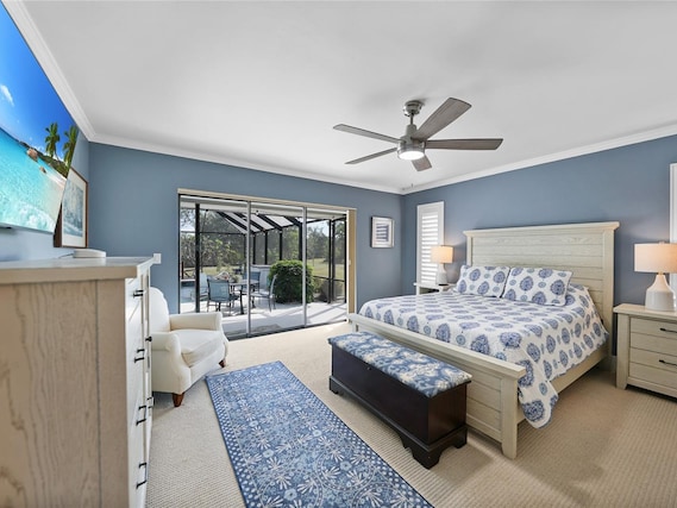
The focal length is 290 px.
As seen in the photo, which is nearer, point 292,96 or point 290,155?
point 292,96

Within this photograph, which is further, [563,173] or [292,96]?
[563,173]

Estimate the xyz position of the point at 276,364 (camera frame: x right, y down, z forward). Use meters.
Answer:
(-0.69, 1.24, 3.25)

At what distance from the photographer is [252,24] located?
5.27ft

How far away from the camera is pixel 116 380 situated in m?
0.86

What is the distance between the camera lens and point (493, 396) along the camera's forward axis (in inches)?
76.1

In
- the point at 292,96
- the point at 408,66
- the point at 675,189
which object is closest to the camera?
the point at 408,66

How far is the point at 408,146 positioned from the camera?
7.63ft

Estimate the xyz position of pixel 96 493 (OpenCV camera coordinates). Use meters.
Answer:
(-0.70, 0.69, 0.85)

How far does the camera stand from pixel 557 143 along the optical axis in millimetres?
3264

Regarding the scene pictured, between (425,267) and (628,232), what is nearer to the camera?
(628,232)

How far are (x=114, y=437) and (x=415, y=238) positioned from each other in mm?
5240

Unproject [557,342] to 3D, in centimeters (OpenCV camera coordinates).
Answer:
(178, 72, 233)

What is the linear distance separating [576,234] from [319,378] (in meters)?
3.37

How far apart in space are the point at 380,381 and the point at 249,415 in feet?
3.52

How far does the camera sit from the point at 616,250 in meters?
3.16

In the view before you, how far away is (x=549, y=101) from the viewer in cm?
237

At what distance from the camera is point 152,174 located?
3487mm

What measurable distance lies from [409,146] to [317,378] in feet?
7.71

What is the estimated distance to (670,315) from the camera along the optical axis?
2.45m

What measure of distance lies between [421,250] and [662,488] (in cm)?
413

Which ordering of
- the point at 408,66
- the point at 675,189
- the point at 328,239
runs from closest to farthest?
the point at 408,66 → the point at 675,189 → the point at 328,239

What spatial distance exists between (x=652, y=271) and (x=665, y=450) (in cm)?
163
